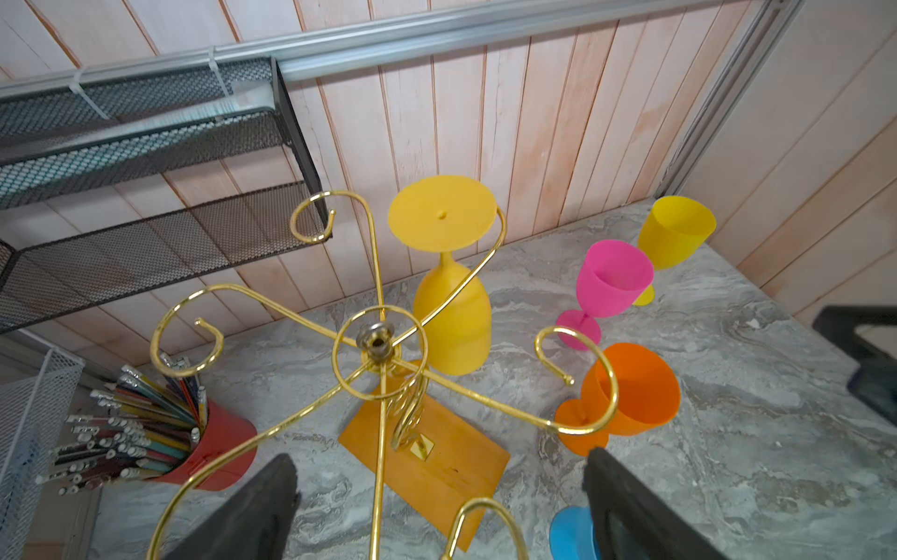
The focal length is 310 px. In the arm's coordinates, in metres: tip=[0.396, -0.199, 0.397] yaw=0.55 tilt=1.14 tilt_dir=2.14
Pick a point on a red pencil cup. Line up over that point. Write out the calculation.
Red pencil cup: pixel (228, 430)
Where the gripper would land: (451, 534)
Gap right in the picture ≈ -0.283 m
Gap up in the picture ≈ 0.102 m
Picture right, in the arm's axes = (cos(yaw), sin(yaw)) = (cos(0.55), sin(0.55)) = (0.853, 0.523)
Picture up, in the arm's axes = (-sin(yaw), cos(yaw)) = (-0.523, 0.853)
Move = gap right × picture right + gap up × picture up = -0.283 × (0.853, 0.523) + 0.102 × (-0.523, 0.853) = (-0.295, -0.061) m
Target = tip + move = (0.396, -0.199) + (-0.295, -0.061) = (0.101, -0.260) m
Distance to move = √((-0.295)² + (-0.061)²) = 0.301 m
Lined up already (within 0.02 m)? 0.301 ≥ 0.02, so no
